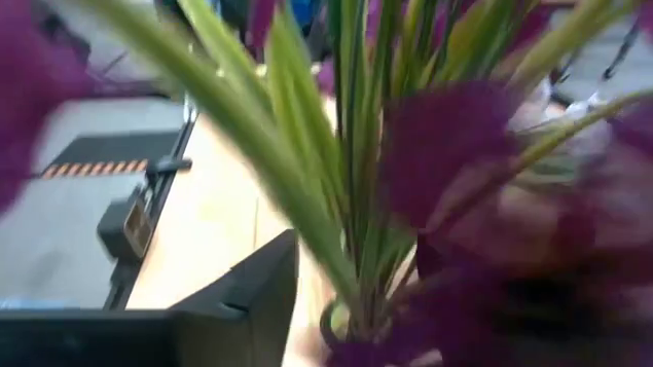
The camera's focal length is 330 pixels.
further back: the point at (207, 217) or the point at (270, 254): The point at (207, 217)
far object the point at (257, 326) vs the point at (210, 228): The point at (210, 228)
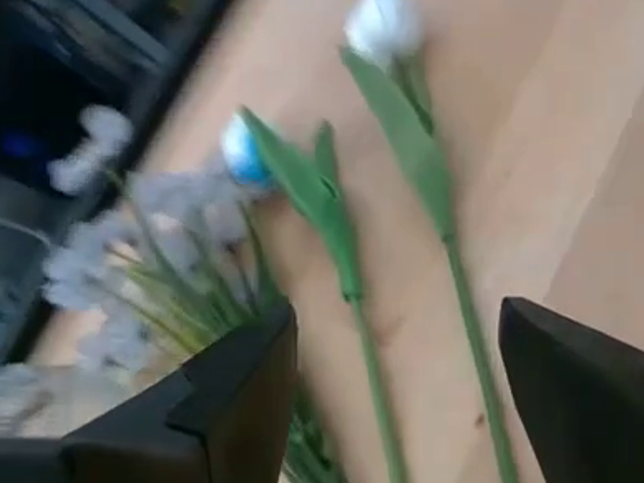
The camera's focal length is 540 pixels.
further back: the point at (92, 284) or the point at (349, 457): The point at (92, 284)
far object the point at (10, 115) vs the point at (279, 131): The point at (10, 115)
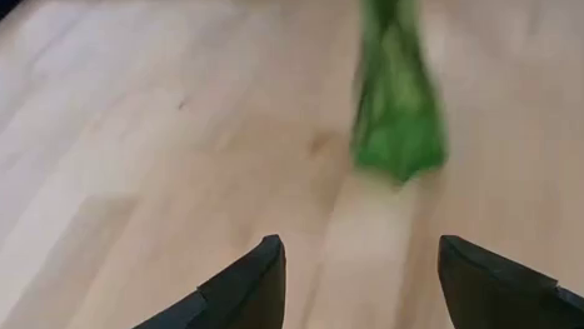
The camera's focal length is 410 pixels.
further back: the point at (69, 41) or the point at (344, 136): The point at (69, 41)
far object the point at (180, 4) vs the point at (104, 95): The point at (180, 4)
